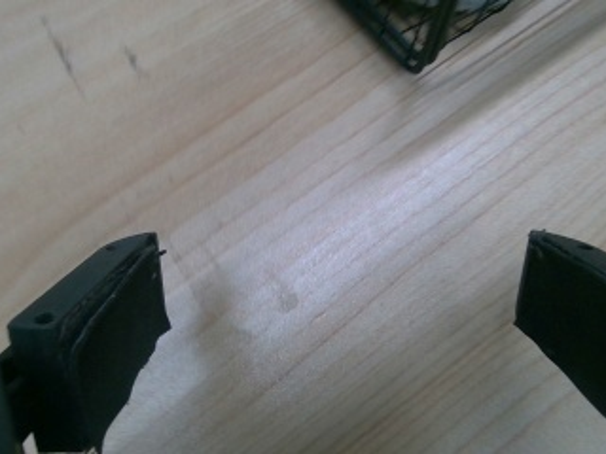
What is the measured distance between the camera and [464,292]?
0.386 feet

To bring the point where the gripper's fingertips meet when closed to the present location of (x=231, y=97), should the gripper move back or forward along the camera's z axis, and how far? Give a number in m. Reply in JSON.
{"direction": "forward", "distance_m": 0.027}

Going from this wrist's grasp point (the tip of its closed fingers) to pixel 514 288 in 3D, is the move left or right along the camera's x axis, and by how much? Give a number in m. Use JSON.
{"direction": "right", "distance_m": 0.052}

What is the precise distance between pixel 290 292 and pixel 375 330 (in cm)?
2.6

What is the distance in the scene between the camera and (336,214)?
0.13 meters

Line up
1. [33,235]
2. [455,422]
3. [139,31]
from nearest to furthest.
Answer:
[455,422] < [33,235] < [139,31]

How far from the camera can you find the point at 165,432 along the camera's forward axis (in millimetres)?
110

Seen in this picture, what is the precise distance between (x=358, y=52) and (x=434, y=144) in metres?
0.04

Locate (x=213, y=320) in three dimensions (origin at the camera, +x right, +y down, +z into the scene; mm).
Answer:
(-26, 27, 119)

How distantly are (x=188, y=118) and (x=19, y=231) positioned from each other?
65mm

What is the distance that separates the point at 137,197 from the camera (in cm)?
13.1

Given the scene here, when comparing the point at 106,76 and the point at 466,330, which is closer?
the point at 466,330

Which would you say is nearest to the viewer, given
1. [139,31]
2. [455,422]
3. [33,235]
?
[455,422]

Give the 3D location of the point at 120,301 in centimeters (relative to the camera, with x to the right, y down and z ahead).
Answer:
(-3.3, 1.3, 7.3)

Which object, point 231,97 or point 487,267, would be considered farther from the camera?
point 231,97

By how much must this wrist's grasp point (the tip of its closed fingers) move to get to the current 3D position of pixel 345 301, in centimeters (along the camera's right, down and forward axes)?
(0.5, 1.4, 0.5)

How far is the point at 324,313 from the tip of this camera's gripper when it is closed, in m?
0.02

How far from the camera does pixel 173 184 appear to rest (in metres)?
0.13

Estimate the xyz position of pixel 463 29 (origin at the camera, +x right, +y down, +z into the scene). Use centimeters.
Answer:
(5.5, -6.8, 14.1)

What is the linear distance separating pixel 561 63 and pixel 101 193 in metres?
0.16

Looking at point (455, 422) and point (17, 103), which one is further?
point (17, 103)

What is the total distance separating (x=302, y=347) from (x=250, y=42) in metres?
0.11

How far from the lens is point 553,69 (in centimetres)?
13.8

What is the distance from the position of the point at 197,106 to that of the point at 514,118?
105mm

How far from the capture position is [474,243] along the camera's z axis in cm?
12.2

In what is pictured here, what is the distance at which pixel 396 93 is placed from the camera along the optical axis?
0.14 meters

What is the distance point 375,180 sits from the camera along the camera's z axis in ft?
0.42
